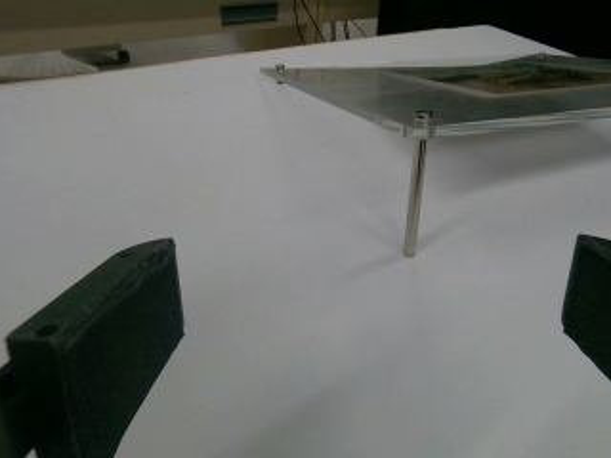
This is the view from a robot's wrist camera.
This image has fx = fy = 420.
[INFO] estimated 3D distance, pixel (487, 304) to pixel (88, 37): 139 cm
[INFO] estimated 3D distance, pixel (29, 310) to pixel (508, 54): 52 cm
[INFO] estimated 3D distance, pixel (18, 302) to pixel (319, 104): 24 cm
[INFO] camera-to-pixel (134, 88) distance: 34 cm
[INFO] pixel (88, 37) observed depth: 122 cm
[INFO] pixel (319, 104) depth from viewpoint: 34 cm
[INFO] pixel (487, 304) distance from lens: 18 cm
